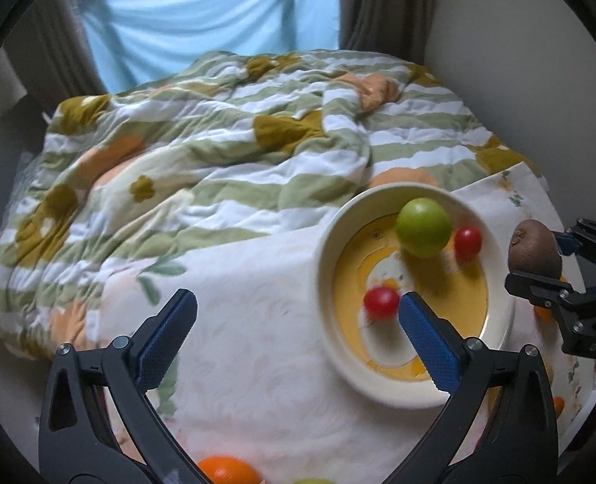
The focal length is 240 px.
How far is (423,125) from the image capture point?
0.578 meters

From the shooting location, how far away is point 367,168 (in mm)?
498

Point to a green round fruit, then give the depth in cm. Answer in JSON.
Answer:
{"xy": [423, 227], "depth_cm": 17.4}

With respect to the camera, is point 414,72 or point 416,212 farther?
point 414,72

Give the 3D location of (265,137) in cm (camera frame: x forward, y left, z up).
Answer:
(50.7, 7.5, 23.9)

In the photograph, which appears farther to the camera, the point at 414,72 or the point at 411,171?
the point at 414,72

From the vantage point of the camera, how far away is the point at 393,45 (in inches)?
34.11

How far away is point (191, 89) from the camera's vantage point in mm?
607

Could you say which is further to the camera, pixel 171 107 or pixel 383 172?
pixel 171 107

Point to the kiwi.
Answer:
(534, 250)

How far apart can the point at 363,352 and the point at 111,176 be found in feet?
2.195

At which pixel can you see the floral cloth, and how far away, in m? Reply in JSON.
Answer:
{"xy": [242, 335], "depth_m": 0.190}

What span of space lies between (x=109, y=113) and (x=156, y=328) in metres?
0.787

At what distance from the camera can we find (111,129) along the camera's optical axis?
48.1 cm

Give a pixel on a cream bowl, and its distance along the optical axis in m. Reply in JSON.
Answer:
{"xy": [327, 234], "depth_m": 0.190}

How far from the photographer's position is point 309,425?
0.503 ft

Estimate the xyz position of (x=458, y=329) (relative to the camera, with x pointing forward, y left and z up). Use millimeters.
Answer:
(173, -146, -84)

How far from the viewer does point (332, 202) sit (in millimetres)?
412

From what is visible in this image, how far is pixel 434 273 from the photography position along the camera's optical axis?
0.654 ft

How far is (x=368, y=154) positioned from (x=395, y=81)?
418mm

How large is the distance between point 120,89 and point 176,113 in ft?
2.705

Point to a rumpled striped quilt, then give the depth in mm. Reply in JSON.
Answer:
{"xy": [222, 140], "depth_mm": 512}
